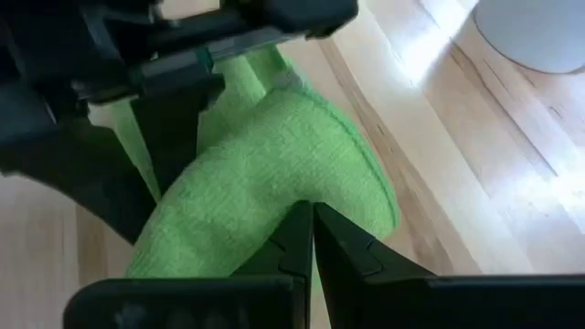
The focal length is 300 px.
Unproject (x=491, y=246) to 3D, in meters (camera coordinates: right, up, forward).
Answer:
(0.111, -0.045, 0.164)

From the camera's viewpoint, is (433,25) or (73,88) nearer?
(73,88)

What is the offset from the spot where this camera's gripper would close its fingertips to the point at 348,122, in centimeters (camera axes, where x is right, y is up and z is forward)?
(1.1, 3.5, 0.6)

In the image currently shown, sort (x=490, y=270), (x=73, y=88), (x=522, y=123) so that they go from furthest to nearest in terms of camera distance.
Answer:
(x=522, y=123)
(x=490, y=270)
(x=73, y=88)

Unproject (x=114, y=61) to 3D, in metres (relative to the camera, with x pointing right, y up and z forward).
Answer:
(-0.049, 0.028, 0.081)

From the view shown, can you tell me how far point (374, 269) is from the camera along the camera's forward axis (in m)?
0.060

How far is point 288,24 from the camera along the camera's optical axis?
0.097 m

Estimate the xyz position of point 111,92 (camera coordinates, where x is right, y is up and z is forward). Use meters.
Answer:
(-0.058, 0.023, 0.096)

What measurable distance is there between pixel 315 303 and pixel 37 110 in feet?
0.425

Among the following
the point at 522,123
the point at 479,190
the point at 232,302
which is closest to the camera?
the point at 232,302

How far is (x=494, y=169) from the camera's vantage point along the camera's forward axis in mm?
187

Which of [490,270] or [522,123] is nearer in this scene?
[490,270]

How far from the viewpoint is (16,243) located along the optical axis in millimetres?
137

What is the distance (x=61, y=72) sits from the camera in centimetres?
7.6

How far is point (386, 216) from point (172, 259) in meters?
0.083

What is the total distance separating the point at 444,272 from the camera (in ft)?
0.507

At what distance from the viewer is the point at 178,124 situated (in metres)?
0.097

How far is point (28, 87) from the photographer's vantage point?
0.080 m

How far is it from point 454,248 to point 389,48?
14.8cm

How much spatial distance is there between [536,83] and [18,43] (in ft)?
0.985

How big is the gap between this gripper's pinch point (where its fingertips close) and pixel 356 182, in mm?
18

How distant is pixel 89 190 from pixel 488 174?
209 mm

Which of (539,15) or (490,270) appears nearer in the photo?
(490,270)

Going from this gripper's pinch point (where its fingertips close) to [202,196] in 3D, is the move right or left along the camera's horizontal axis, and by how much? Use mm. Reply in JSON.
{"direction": "left", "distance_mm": 39}

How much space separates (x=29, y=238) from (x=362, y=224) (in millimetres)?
153

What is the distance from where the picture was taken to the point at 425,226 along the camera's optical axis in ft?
0.540

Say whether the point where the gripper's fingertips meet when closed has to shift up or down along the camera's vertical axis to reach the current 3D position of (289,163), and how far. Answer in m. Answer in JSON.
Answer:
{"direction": "up", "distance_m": 0.019}
